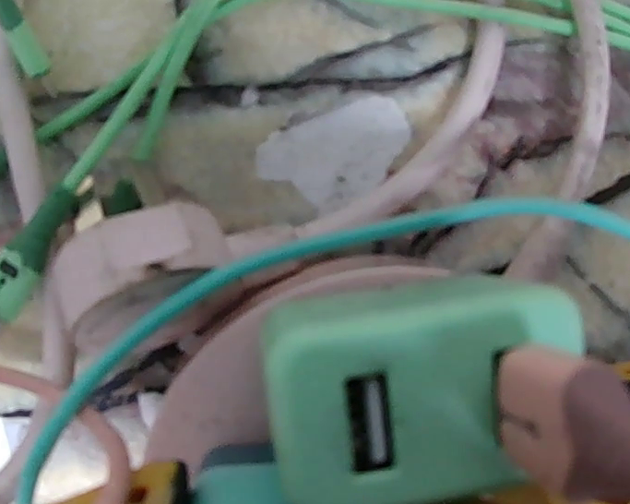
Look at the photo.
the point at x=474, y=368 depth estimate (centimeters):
7
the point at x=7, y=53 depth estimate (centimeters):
13
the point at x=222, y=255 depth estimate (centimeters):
11
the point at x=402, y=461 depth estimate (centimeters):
7
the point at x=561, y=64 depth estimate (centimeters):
15
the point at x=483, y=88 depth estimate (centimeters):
14
